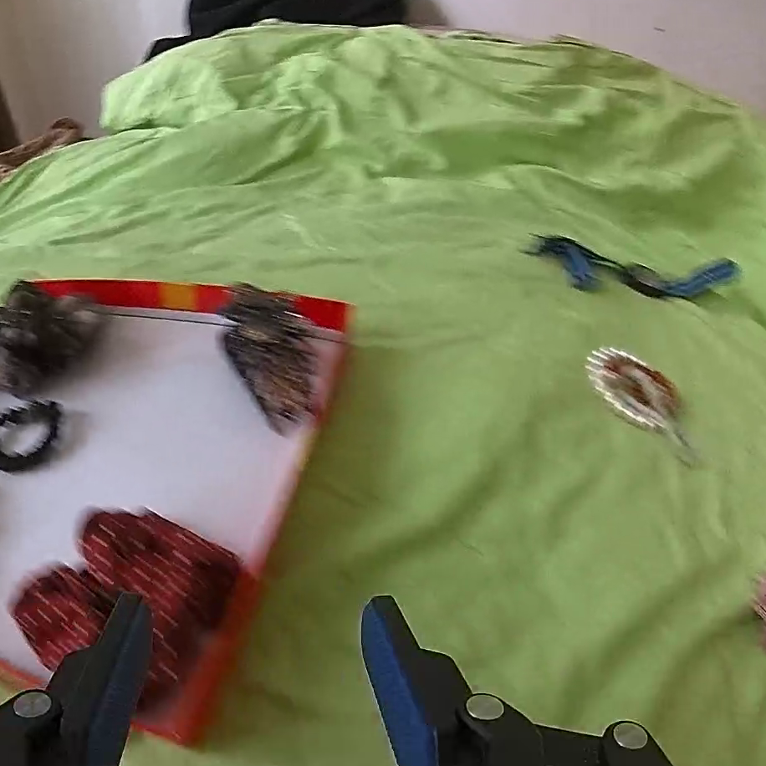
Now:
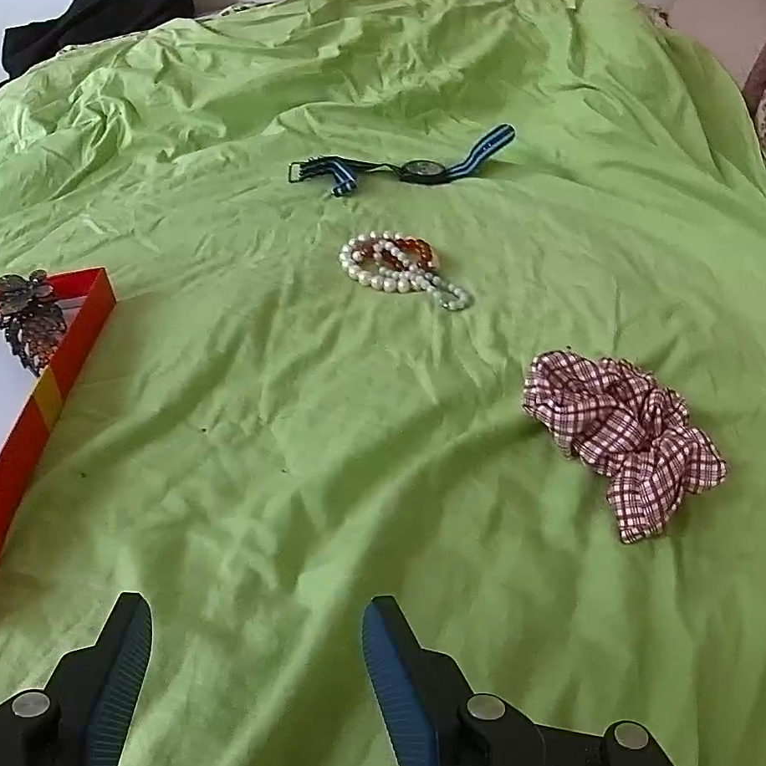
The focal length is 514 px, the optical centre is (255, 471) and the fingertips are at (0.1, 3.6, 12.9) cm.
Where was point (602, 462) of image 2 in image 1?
out of view
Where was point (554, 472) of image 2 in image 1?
[752, 662]
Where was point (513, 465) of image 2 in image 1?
[729, 651]
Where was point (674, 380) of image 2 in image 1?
out of view
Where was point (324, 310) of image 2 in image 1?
[583, 434]
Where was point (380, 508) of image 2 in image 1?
[642, 681]
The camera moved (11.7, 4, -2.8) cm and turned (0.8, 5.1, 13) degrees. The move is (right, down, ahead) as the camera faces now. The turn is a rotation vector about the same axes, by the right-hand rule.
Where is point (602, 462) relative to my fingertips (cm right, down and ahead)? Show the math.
Same point in image 1: out of view, so can't triangulate
Estimated depth ≈ 18.1 cm
Right of the camera ≈ 14.6 cm
Down from the camera ≈ -0.4 cm
Offset = (right, down, depth) - fingertips = (14.6, -0.4, 18.1) - (0.1, 3.6, 12.9) = (14.5, -4.0, 5.2) cm
Is that point where the fingertips would close? no
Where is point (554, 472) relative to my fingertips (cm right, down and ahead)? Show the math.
Same point in image 1: (752, 662)
Lens distortion: too large to triangulate
Estimated depth ≈ 19.8 cm
Right of the camera ≈ 13.1 cm
Down from the camera ≈ 0.0 cm
Offset = (right, down, depth) - fingertips = (13.1, 0.0, 19.8) - (0.1, 3.6, 12.9) = (13.0, -3.6, 6.9) cm
Is that point where the fingertips would close? no
